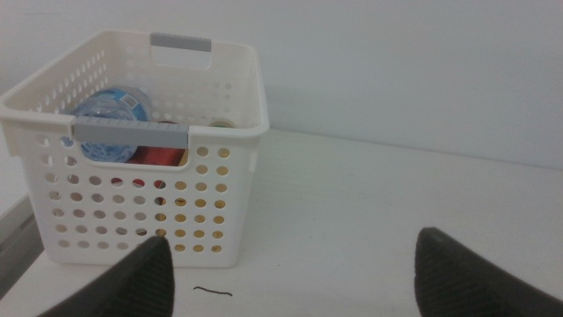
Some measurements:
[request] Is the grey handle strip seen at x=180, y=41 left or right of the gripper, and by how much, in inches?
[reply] 4.9in left
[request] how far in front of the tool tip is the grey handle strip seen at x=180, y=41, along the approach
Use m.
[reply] 0.410m
